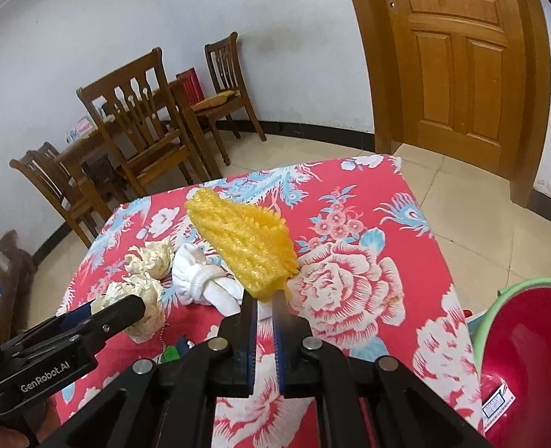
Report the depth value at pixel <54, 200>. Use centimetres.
99.9
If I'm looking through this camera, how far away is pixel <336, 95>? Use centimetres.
133.0
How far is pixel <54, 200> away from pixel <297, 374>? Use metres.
1.620
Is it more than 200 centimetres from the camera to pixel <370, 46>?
Nope
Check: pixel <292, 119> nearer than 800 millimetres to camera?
Nope
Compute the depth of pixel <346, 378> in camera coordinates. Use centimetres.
5.9
